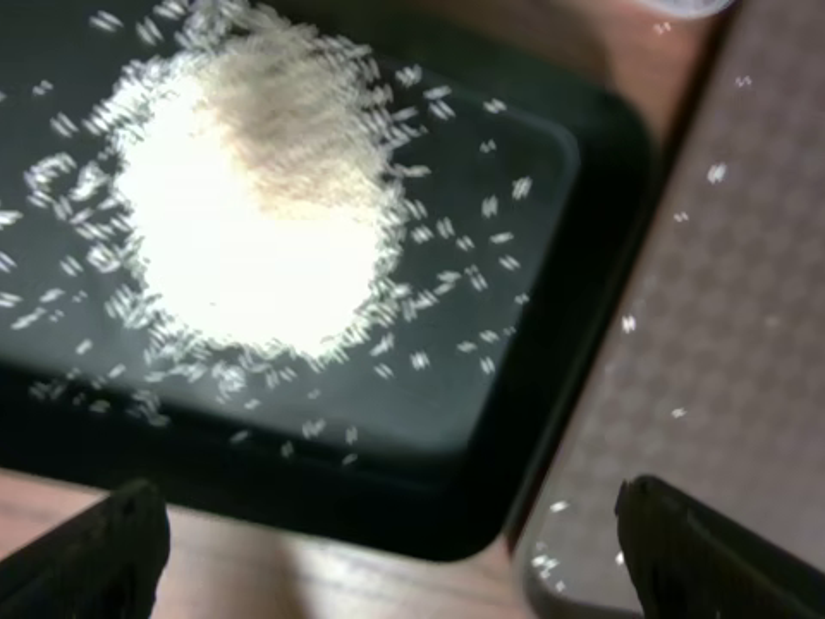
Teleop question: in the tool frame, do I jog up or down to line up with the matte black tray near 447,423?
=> down
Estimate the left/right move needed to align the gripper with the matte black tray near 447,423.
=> 2.6 cm right
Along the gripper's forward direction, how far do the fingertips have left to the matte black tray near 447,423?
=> 13.0 cm
